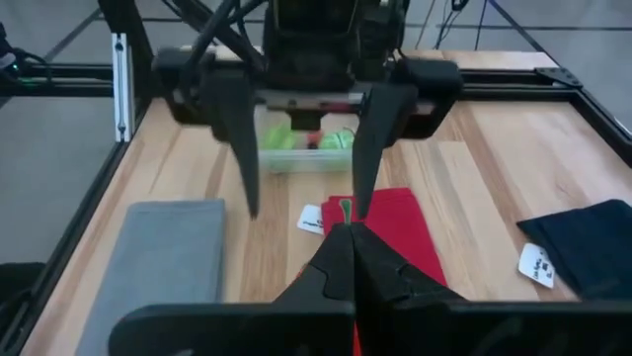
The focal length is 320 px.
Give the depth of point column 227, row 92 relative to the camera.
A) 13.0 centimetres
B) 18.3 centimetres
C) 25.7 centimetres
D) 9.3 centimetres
B

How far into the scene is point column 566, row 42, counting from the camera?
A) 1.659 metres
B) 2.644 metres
B

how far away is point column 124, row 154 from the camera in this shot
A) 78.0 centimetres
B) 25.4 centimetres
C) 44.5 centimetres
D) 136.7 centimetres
C

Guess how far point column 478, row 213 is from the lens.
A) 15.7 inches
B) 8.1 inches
A

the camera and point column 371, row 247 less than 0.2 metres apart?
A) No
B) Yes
B

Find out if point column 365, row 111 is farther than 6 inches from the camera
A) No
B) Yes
B

